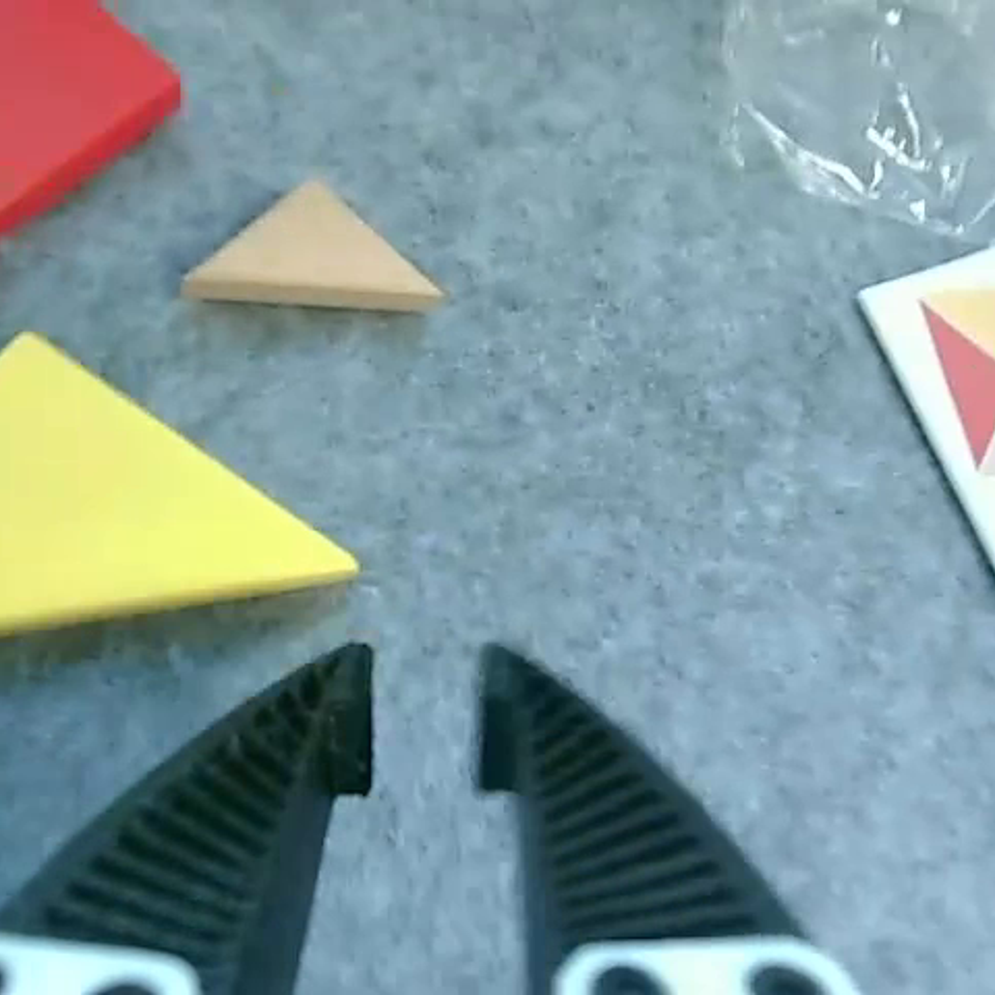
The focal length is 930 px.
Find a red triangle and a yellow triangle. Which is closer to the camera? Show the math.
Red triangle: at (19, 94), depth ≈ 17.2 cm
Yellow triangle: at (46, 506), depth ≈ 15.1 cm
Comparison: 15.1 < 17.2
Answer: yellow triangle
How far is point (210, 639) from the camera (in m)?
0.160
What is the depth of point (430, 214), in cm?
20.1
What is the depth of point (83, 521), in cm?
15.2
